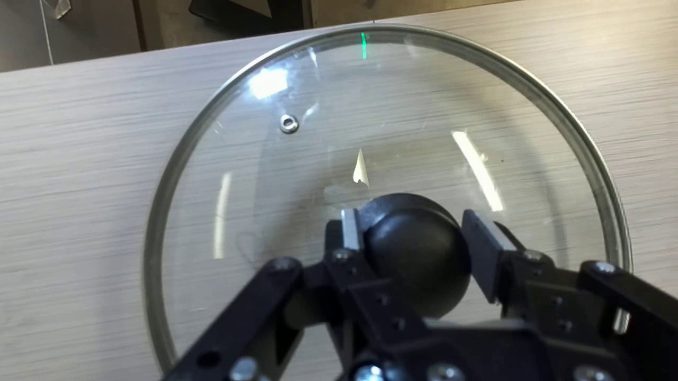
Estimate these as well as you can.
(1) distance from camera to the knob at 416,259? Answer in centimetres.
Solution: 15.1 centimetres or so.
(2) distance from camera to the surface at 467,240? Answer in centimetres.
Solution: 16.3 centimetres or so.
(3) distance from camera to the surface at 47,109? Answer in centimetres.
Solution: 25.5 centimetres or so.
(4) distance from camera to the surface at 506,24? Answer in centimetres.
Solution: 26.7 centimetres or so.
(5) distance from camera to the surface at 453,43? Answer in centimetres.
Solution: 21.0 centimetres or so.
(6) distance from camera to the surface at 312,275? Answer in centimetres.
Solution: 12.2 centimetres or so.
